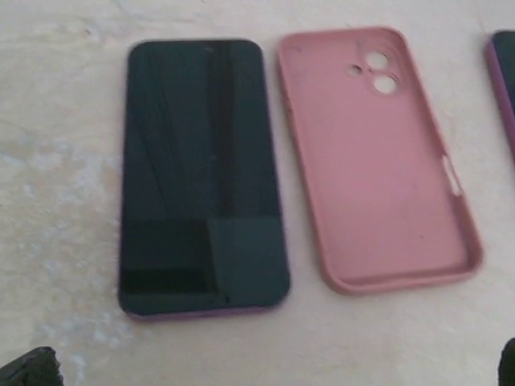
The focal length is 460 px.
<question>If you ran np.fliplr on the photo, which side would the pink case @ (378, 164) appear on, left or right? Return JSON.</question>
<answer>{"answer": "left"}</answer>
<question>Should someone behind the camera, looking the same way, grab the pink case @ (378, 164) with their right or left hand if they want to reach across their body? Return JSON.</question>
<answer>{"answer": "left"}</answer>
